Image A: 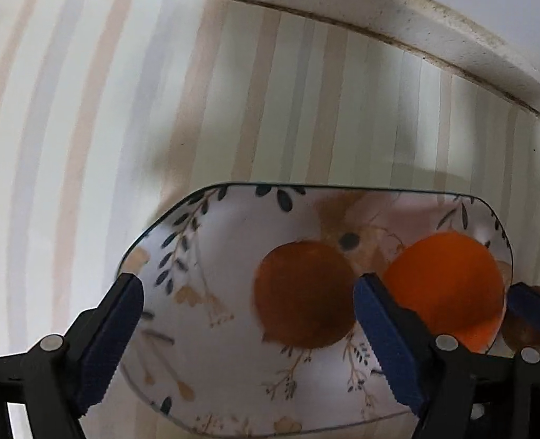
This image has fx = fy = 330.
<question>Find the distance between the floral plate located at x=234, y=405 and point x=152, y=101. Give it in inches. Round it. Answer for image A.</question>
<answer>8</answer>
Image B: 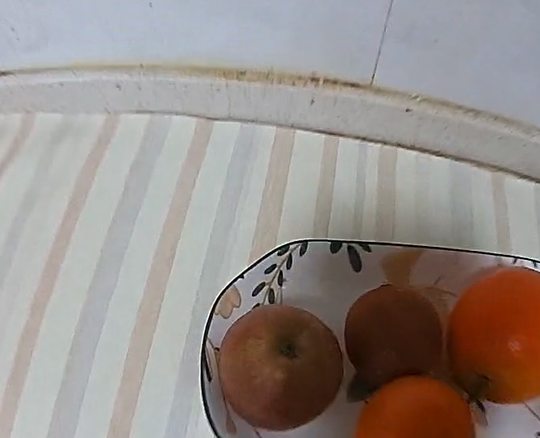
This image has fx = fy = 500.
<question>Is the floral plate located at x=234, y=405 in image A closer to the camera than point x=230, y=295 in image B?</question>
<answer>yes</answer>
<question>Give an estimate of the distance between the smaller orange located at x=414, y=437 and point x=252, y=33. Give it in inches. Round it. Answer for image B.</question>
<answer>11</answer>
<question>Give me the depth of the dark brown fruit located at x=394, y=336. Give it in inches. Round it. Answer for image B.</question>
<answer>10</answer>
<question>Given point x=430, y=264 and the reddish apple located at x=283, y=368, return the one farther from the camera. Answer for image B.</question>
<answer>point x=430, y=264</answer>
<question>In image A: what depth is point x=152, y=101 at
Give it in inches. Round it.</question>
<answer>7</answer>
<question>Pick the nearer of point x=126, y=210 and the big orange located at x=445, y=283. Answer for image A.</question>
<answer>big orange located at x=445, y=283</answer>
